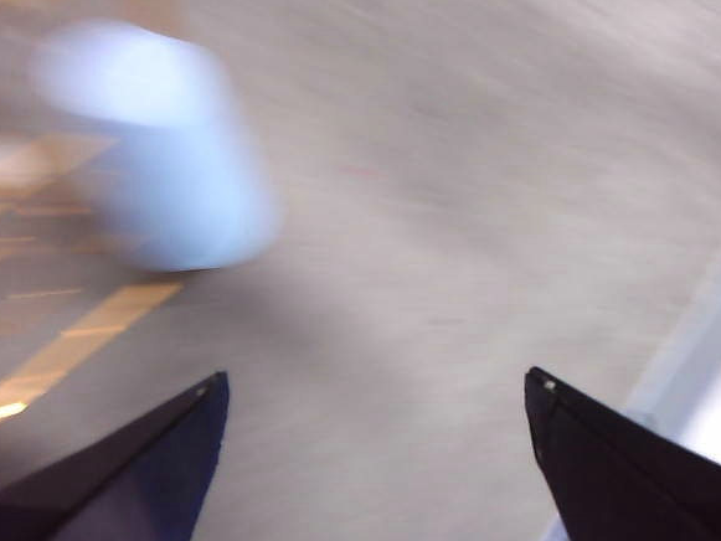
distance camera to the spot at pixel (56, 160) (inches): 16.1
the spot at pixel (465, 128) distance from lens (inches): 18.2
measured depth of the spot at pixel (449, 112) (inches): 18.4
the spot at pixel (593, 197) depth value (inches): 17.4
estimated depth of the spot at pixel (111, 312) (inches): 14.3
the spot at pixel (271, 61) camera range (inches): 18.6
